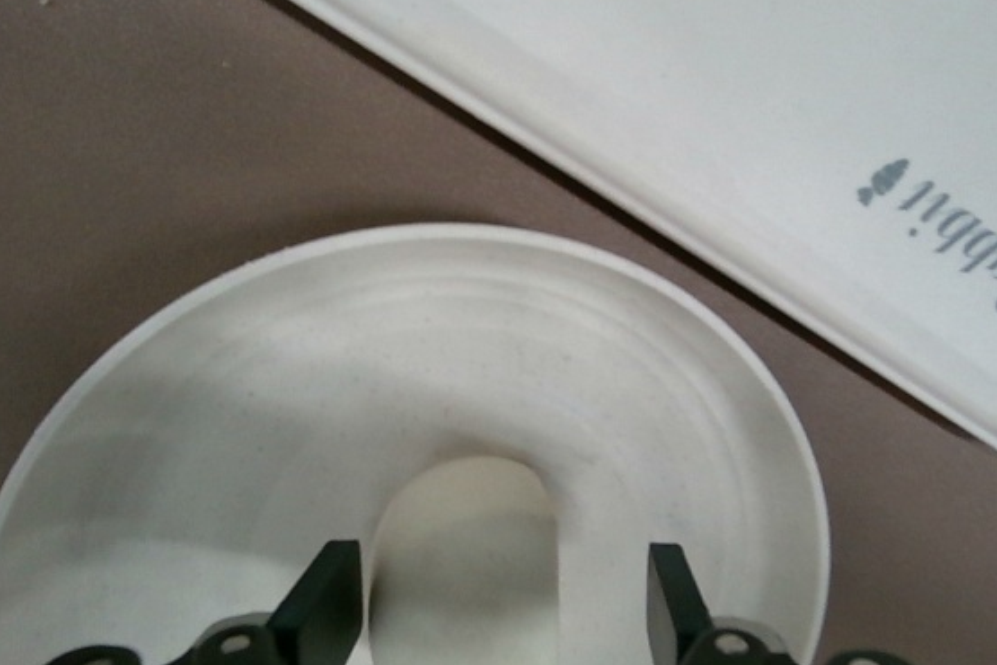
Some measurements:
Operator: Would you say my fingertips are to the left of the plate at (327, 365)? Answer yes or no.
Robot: no
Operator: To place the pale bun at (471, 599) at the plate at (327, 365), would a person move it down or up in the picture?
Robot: up
